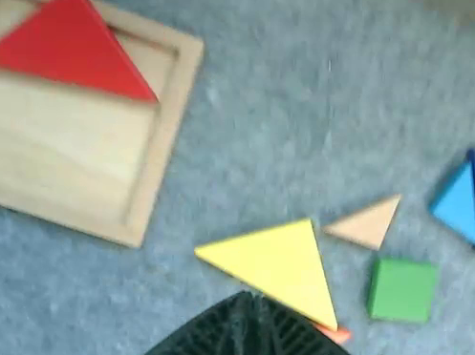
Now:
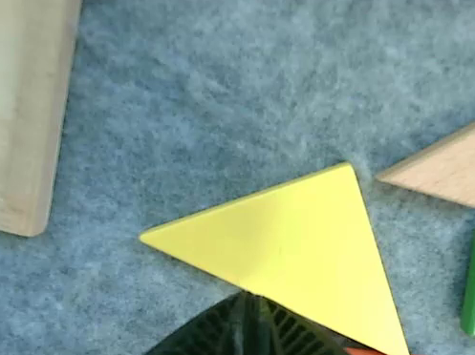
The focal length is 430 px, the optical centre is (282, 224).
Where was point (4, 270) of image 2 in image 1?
[112, 264]
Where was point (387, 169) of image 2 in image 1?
[329, 223]
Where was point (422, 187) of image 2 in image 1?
[346, 234]
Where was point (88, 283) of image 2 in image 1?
[159, 275]
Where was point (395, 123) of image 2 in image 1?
[333, 201]
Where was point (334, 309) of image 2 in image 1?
[296, 297]
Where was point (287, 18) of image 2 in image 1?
[281, 146]
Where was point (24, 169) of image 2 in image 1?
[138, 211]
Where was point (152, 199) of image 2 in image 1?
[201, 232]
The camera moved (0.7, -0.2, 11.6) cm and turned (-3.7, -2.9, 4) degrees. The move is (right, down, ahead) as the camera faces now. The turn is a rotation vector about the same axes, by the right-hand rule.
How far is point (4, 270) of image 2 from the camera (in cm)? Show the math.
In image 1: (112, 264)
Lens distortion: small
With the camera's turn undone = (112, 264) rotated by (3.7, 2.9, -4) degrees = (140, 246)
Parallax in x = 140 − 4 = 136 px
Pixels from centre = 140 − 282 = -142 px
Depth = (focal length × move right − pixels from centre × move ahead) / parallax = (430 × 0.7 − (-142) × 11.6) / 136 = (301 − (-1647.2)) / 136 = 1948.2 / 136 = 14.3 cm
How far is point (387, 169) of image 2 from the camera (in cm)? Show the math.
In image 1: (329, 223)
Lens distortion: small
With the camera's turn undone = (329, 223) rotated by (3.7, 2.9, -4) degrees = (350, 191)
Parallax in x = 350 − 387 = -37 px
Pixels from centre = 350 − 282 = 68 px
Depth = (focal length × move right − pixels from centre × move ahead) / parallax = (430 × 0.7 − 68 × 11.6) / (-37) = (301 − 788.8) / (-37) = -487.8 / (-37) = 13.2 cm
